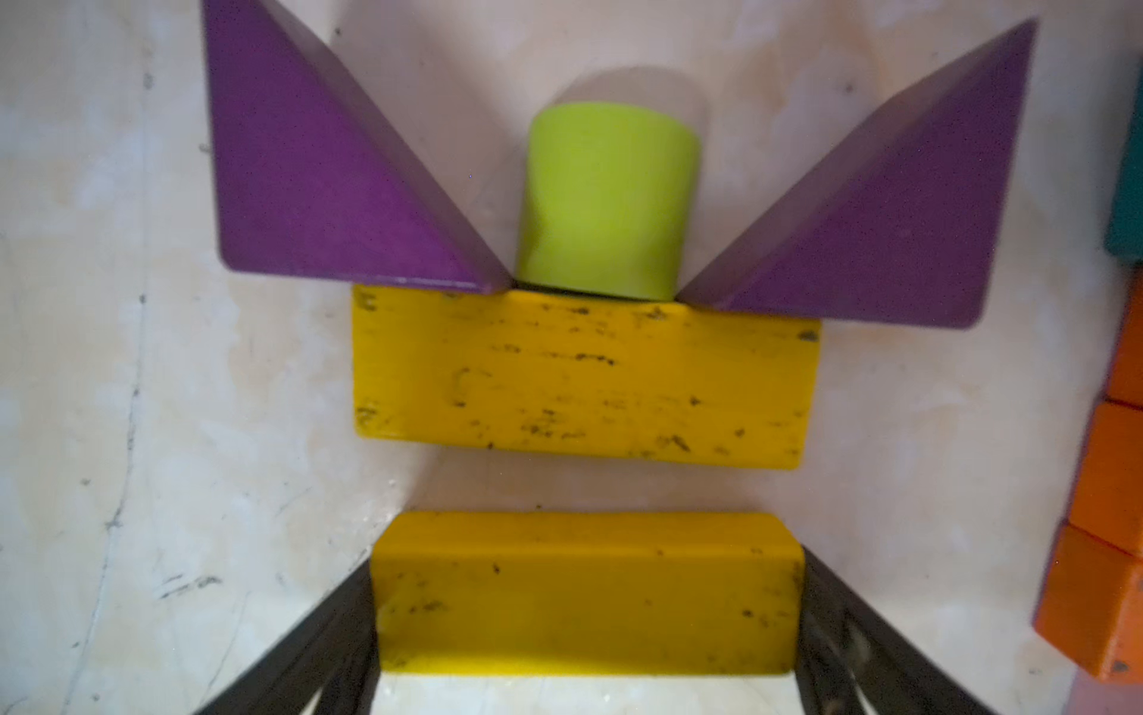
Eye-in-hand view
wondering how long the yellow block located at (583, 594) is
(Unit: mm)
88 millimetres
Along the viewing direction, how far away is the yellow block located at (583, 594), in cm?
8.2 centimetres
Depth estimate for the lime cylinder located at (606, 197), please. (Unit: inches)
2.8 inches
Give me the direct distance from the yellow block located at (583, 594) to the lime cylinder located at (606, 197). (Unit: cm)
7.2 centimetres
